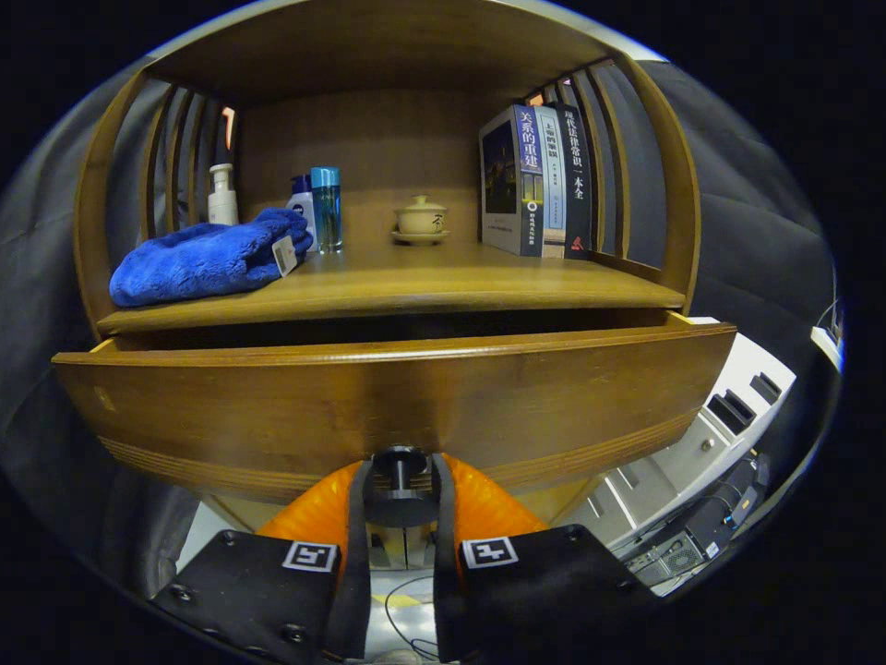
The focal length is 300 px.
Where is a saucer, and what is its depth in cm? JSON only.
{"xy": [417, 238], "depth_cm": 41.7}
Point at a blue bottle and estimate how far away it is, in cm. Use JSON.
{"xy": [327, 186], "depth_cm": 35.7}
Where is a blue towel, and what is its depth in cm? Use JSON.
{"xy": [212, 259], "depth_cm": 17.7}
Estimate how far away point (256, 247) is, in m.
0.202
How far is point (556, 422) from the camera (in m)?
0.141
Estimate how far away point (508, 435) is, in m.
0.141
